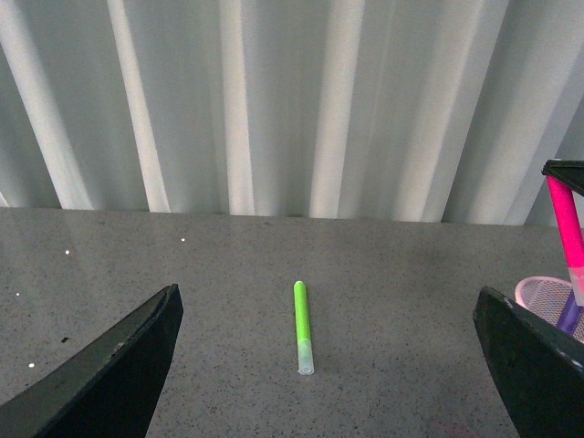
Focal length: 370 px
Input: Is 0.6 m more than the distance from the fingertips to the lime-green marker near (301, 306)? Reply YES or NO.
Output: YES
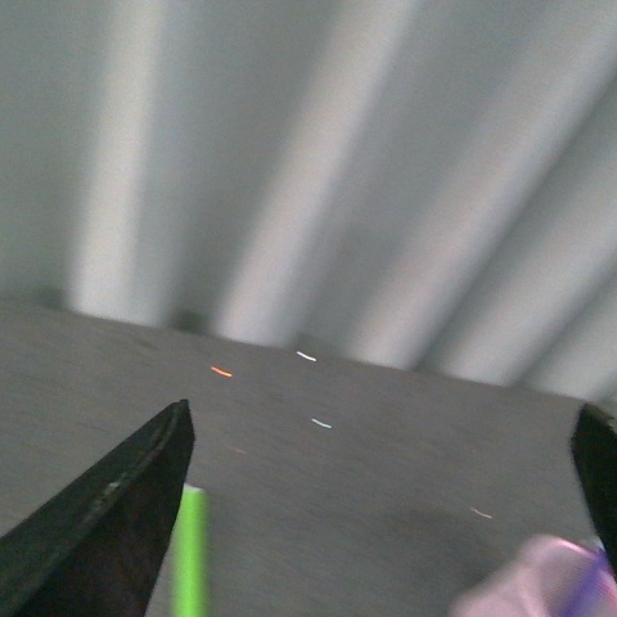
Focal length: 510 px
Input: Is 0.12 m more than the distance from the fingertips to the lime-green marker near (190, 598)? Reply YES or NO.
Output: NO
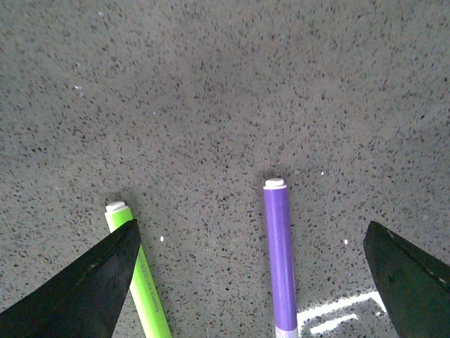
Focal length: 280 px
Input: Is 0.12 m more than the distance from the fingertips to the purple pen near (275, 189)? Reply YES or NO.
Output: YES
